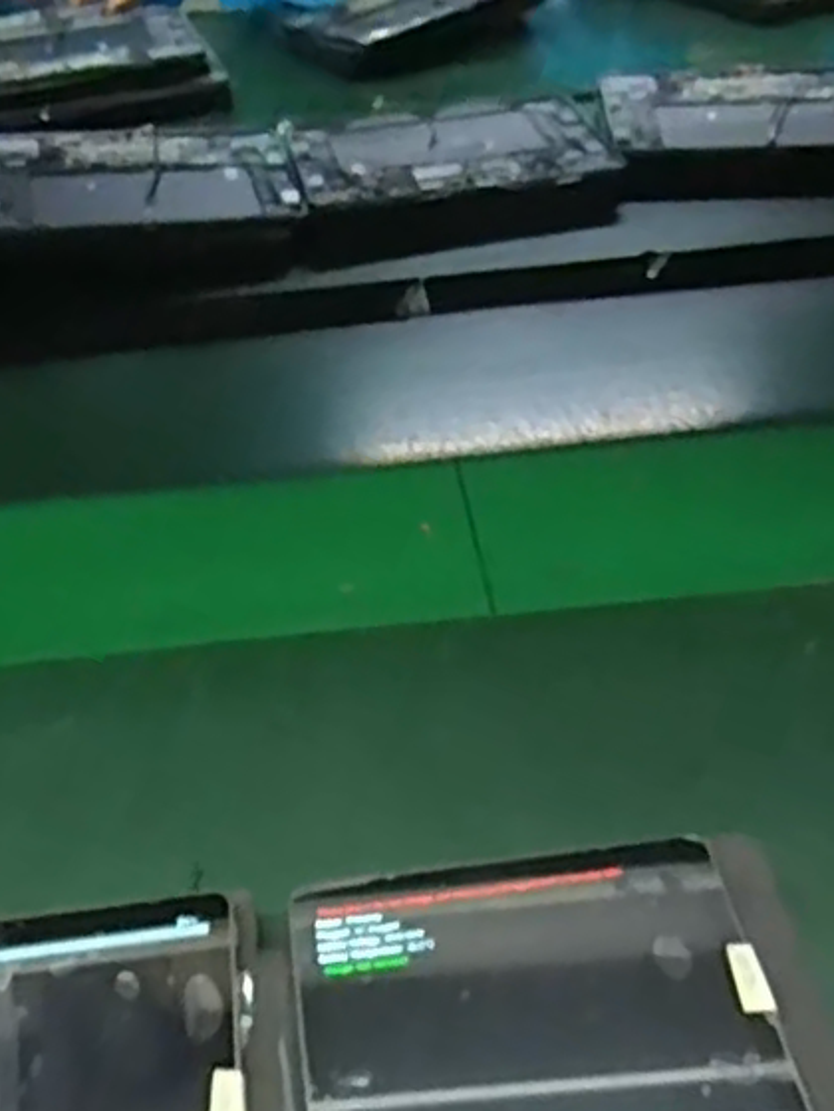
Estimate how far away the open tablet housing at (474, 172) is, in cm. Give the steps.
Edges: (303, 199), (616, 154)
Physical size ≈ 26.4 cm
Size in the image = √((616 − 303)² + (199 − 154)²) = 316 px
Focal length ≈ 1120 px
Distance = focal length × physical size ÷ size in the image = 1120 × 26.4 ÷ 316 = 93.6 cm
